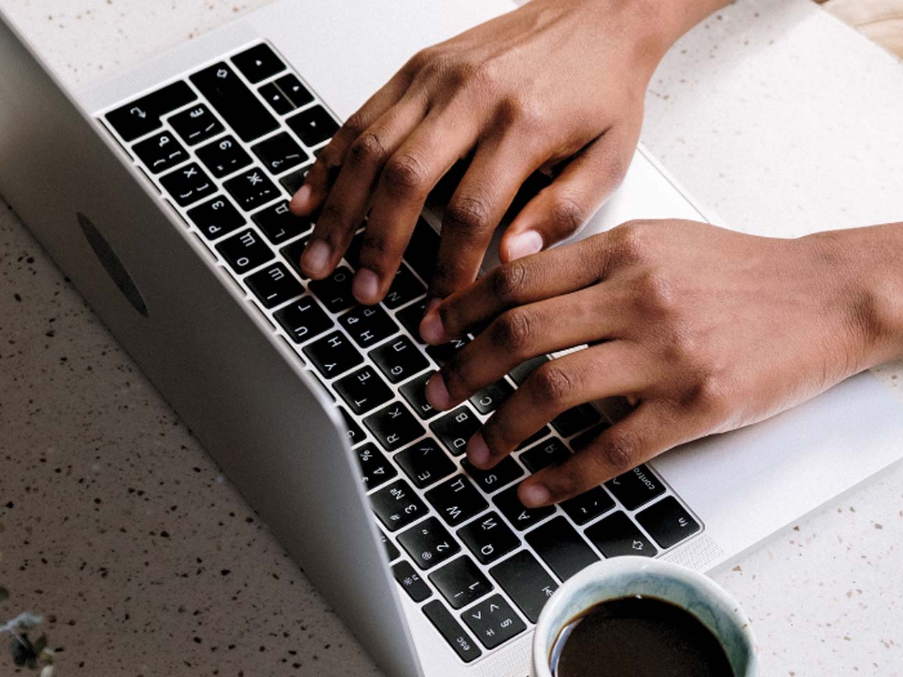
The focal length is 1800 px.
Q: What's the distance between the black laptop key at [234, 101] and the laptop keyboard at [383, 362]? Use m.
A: Just about 0.145 m.
